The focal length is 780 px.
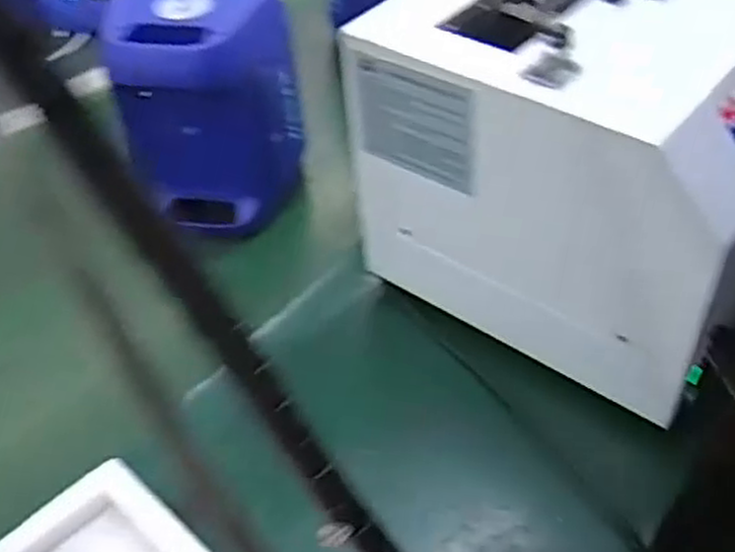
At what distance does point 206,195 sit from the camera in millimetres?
856

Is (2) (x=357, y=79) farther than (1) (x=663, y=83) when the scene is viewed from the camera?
Yes

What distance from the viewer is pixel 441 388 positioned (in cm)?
72.7

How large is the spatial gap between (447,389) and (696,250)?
0.285 meters

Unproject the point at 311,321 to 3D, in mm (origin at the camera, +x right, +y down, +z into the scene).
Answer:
(-55, 45, 786)

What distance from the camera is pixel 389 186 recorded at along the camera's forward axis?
2.341 feet

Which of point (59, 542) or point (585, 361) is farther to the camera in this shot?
point (585, 361)

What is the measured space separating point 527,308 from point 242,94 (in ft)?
1.201

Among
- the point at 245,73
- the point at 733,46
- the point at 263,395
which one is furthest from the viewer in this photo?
the point at 245,73

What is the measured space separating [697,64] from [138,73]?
0.509m

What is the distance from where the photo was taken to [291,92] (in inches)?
34.35

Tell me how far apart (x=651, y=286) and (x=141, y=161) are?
1.796ft

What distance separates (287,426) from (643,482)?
0.398 meters

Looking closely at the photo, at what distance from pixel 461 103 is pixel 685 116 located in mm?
166

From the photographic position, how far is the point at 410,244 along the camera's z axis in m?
0.728

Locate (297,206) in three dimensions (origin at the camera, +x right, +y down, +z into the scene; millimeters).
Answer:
(-83, -83, 942)

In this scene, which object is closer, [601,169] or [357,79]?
[601,169]

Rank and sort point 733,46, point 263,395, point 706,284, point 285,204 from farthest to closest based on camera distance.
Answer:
point 285,204
point 733,46
point 706,284
point 263,395

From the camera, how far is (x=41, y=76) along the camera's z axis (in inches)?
9.57

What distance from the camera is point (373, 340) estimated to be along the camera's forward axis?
2.530 ft

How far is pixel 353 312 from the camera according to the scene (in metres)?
0.787

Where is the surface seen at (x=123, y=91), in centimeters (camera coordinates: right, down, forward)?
(-24.3, -18.5, 79.6)

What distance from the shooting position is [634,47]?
22.97 inches
